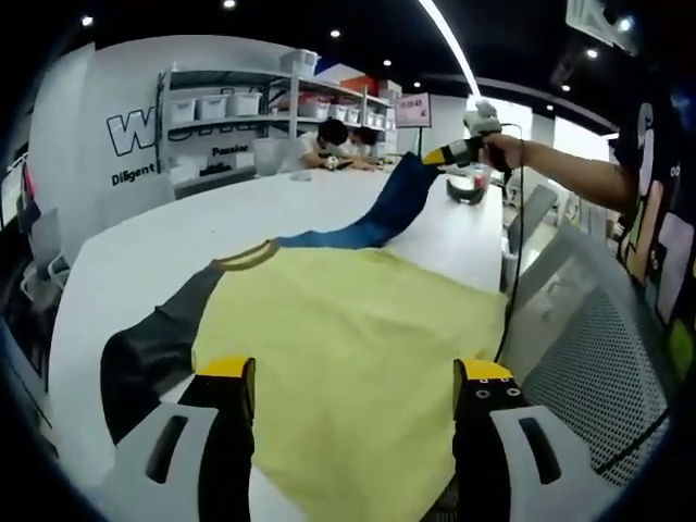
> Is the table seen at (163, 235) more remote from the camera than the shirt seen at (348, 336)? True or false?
true
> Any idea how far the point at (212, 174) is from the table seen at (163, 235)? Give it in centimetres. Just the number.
169.4
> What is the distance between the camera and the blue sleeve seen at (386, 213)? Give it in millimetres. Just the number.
466
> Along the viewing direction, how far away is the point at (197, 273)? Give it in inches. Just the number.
12.6
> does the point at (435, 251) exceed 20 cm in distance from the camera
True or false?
true
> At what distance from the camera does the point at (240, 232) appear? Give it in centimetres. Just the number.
48.3
